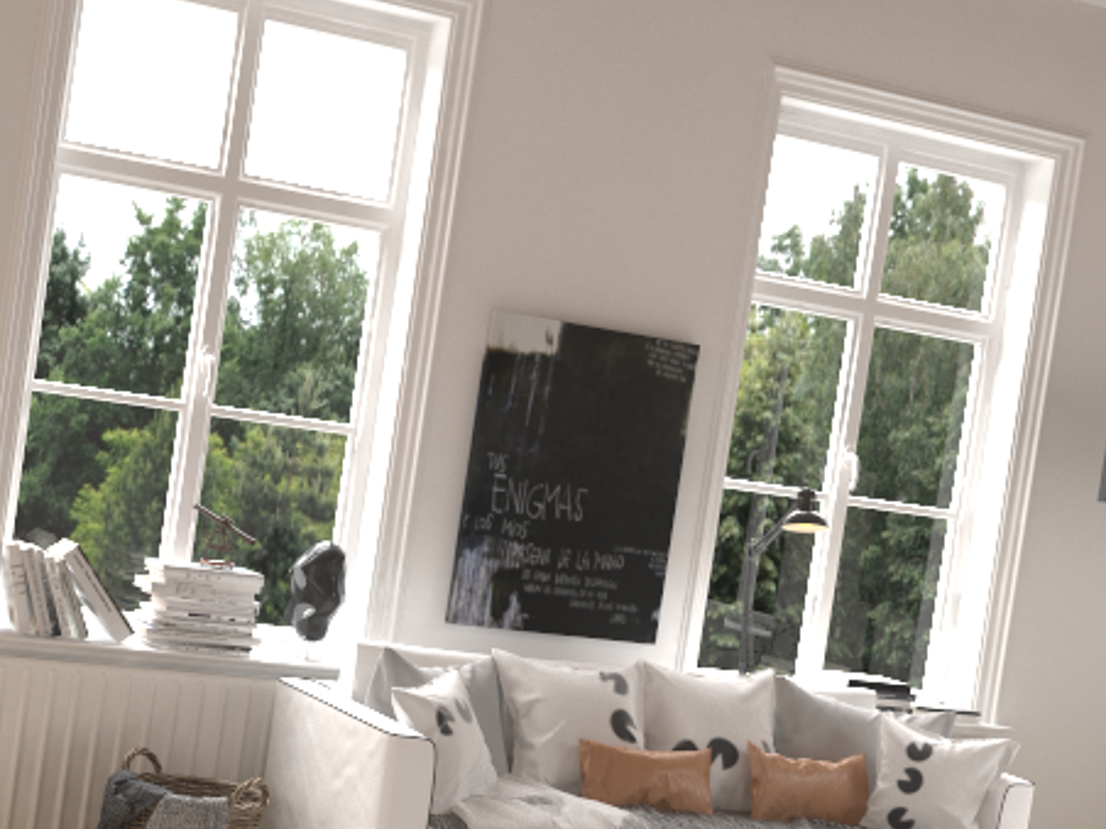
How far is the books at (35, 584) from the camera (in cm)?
580.6
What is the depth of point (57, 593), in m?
5.788
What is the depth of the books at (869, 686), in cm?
694.7
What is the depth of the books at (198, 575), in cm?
600.6
